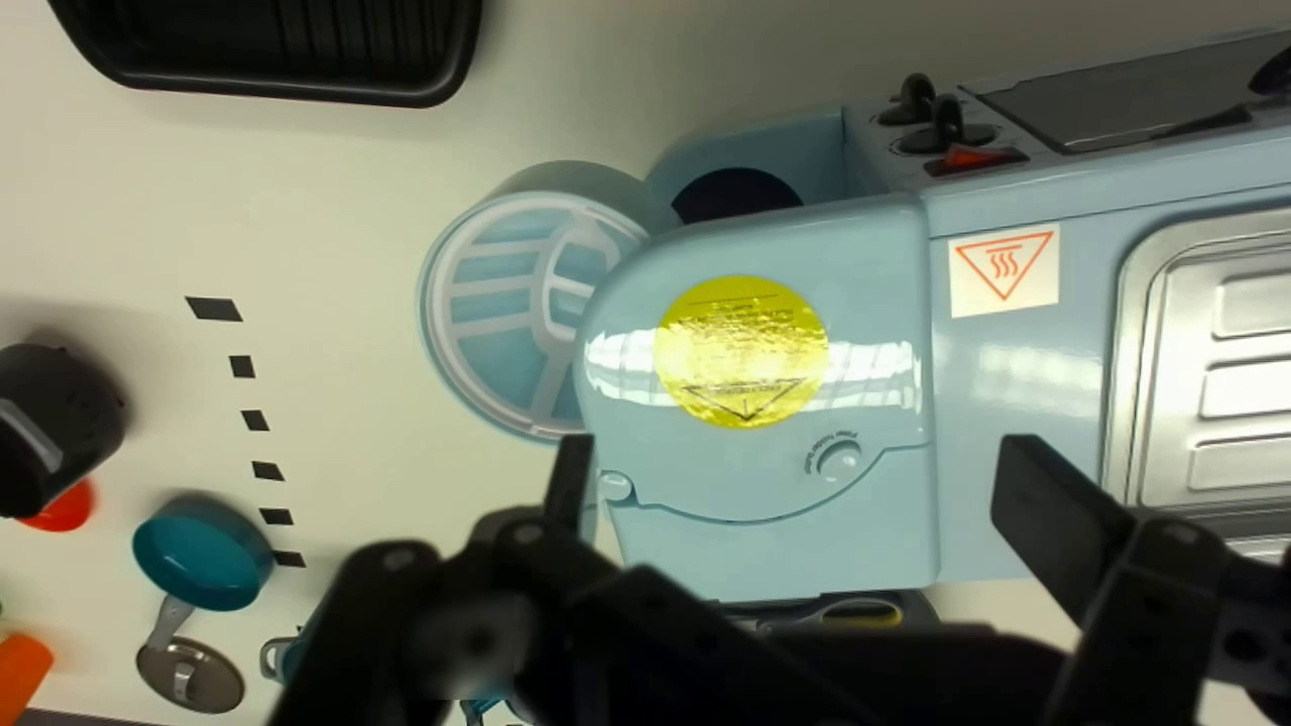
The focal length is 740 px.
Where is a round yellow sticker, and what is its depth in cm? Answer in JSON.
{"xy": [741, 344], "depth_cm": 27.7}
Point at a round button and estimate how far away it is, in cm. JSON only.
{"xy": [840, 457], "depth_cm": 29.2}
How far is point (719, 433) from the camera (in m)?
0.30
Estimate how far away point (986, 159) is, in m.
0.26
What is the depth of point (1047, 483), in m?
0.14
